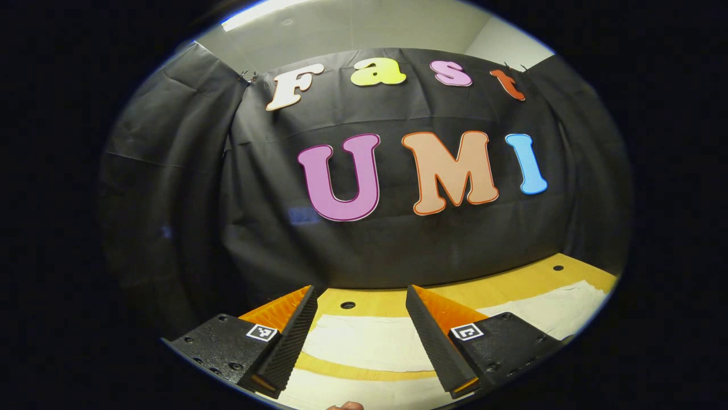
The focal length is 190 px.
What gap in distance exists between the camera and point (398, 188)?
57.6 cm

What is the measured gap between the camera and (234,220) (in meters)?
0.62

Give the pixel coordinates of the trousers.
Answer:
(364, 347)

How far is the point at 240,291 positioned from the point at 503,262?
113.4 centimetres

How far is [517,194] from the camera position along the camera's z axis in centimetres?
51.0

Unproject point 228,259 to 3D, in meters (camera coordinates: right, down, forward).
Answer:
(-0.597, 0.256, 0.616)

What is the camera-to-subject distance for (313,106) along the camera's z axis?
23.71 inches

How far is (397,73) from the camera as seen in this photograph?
1.909ft

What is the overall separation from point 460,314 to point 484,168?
62.7 cm

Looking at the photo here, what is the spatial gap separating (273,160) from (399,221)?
53.4 cm

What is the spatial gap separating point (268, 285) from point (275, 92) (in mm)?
1007

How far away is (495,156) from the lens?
0.53m

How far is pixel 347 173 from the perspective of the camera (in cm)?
59.6

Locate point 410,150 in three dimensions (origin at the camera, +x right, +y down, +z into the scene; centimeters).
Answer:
(15.7, -21.8, 56.3)

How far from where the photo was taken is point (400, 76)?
581mm

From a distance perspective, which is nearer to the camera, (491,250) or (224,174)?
(491,250)
